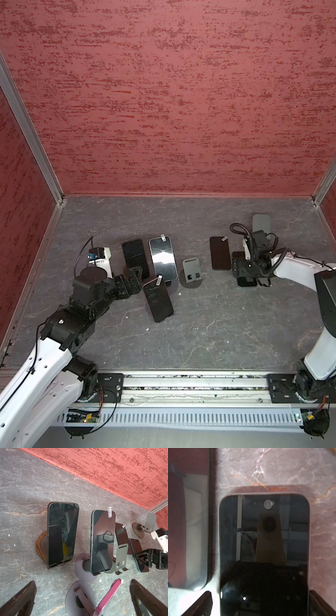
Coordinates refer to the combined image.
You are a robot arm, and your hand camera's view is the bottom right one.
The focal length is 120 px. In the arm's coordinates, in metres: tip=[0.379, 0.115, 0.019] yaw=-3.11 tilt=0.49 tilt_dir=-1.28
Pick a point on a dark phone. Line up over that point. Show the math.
Dark phone: at (264, 542)
Going straight down, the gripper lands at: (256, 598)
Gap right in the image: about 0.007 m
Gap up in the image: about 0.043 m
Image right, in the arm's axes = (cos(yaw), sin(yaw)) = (cos(-3.11), sin(-3.11)) = (-1.000, -0.032)
Image up, in the arm's axes = (-sin(yaw), cos(yaw)) = (0.032, -1.000)
Move = gap right * image right + gap up * image up = 0.007 * (-1.000, -0.032) + 0.043 * (0.032, -1.000) = (-0.006, -0.043) m
Target = tip + move = (0.379, 0.115) + (-0.006, -0.043) = (0.373, 0.072) m
Distance to move = sqrt((-0.006)^2 + (-0.043)^2) = 0.043 m
Lined up before moving (within 0.02 m)? 0.043 >= 0.02, so no
